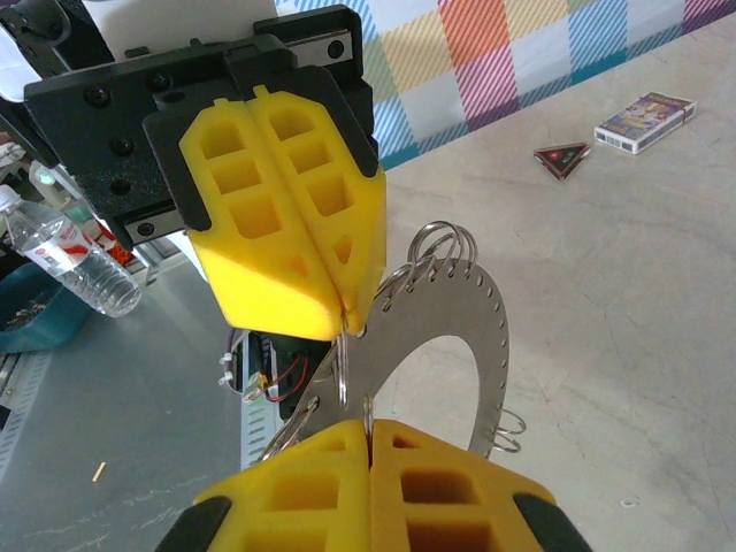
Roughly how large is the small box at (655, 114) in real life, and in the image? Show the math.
Real size ≈ 9.2 cm
Edge pixels: (610, 144), (680, 99)
Size in the image = √((680 - 610)² + (144 - 99)²) = 83 px
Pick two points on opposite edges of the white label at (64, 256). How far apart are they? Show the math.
Real size ≈ 4.6 cm
Edge pixels: (51, 239), (74, 268)
Size in the image = √((74 - 51)² + (268 - 239)²) = 37 px
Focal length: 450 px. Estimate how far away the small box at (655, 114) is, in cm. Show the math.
Depth = focal length · real size / size in the image = 450 · 9.2 / 83 = 49.9 cm
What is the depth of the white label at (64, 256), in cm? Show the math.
Depth = focal length · real size / size in the image = 450 · 4.6 / 37 = 55.9 cm
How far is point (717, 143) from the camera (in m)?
0.481
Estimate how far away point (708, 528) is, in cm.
28.1
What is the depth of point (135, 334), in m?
0.645
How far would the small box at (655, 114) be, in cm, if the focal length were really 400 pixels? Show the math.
Depth = focal length · real size / size in the image = 400 · 9.2 / 83 = 44.3 cm
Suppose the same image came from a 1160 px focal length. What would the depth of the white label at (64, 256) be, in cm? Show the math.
Depth = focal length · real size / size in the image = 1160 · 4.6 / 37 = 144.2 cm
